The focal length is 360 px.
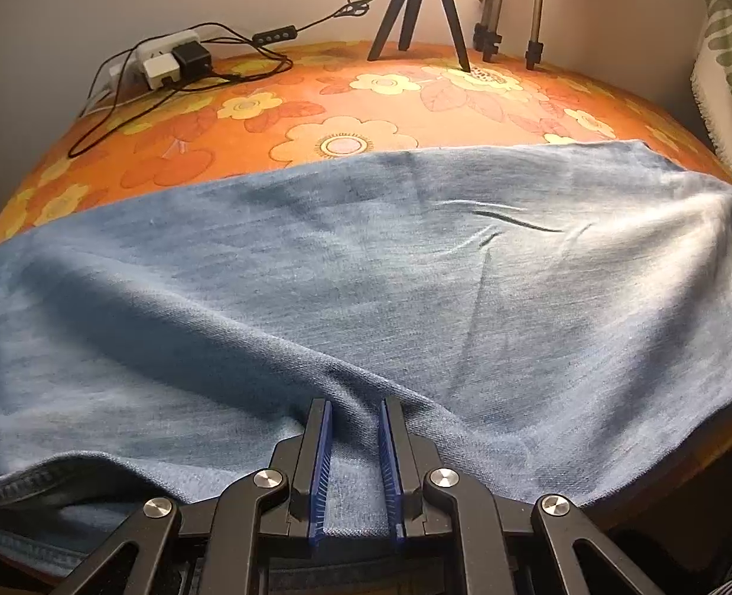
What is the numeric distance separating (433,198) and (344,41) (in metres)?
0.458

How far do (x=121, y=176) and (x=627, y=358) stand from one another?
36.0 centimetres

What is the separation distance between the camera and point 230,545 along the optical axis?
0.052 m

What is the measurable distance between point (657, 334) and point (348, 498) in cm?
14.7

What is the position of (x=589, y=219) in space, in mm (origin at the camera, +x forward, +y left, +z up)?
(186, -134, 48)

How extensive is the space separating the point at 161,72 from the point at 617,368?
554mm

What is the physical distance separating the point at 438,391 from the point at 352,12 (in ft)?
1.578

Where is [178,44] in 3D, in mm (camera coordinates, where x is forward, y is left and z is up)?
(381, 265, 372)

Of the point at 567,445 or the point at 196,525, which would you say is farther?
the point at 567,445

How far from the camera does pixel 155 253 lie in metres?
0.175

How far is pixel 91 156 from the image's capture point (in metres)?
0.283

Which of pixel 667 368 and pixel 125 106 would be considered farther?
pixel 125 106

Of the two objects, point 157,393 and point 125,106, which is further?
point 125,106

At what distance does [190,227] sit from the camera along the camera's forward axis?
0.613 ft

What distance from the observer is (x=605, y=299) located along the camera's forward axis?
5.83 inches

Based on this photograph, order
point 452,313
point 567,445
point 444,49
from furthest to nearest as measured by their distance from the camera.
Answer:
1. point 444,49
2. point 452,313
3. point 567,445

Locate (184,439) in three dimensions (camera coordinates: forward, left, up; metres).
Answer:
(0.112, 0.065, -0.050)

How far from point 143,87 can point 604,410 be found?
0.618 metres

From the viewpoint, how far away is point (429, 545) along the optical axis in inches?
2.40

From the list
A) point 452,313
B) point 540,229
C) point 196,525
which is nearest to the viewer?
point 196,525

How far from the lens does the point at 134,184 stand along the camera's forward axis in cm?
23.2

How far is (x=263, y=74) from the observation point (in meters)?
0.367

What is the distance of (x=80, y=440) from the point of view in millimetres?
102
